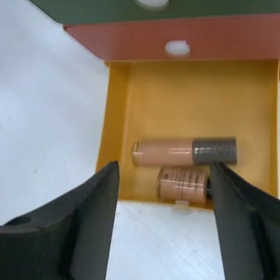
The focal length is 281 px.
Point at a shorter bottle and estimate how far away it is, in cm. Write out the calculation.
Pixel: (181, 183)
Endpoints: (183, 167), (183, 203)
Apparent size = 203 - 167 = 36 px
Real size ≈ 3.7 cm
Distance = focal length * real size / apparent size = 281 * 3.7 / 36 = 28.9 cm
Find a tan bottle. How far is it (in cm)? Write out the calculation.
Pixel: (163, 153)
Endpoints: (132, 154), (236, 151)
Apparent size = sqrt((236 - 132)^2 + (154 - 151)^2) = 104 px
Real size ≈ 11.7 cm
Distance = focal length * real size / apparent size = 281 * 11.7 / 104 = 31.6 cm
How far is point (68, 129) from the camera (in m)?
0.378
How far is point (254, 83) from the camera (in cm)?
32.4
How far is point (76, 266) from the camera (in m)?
0.079
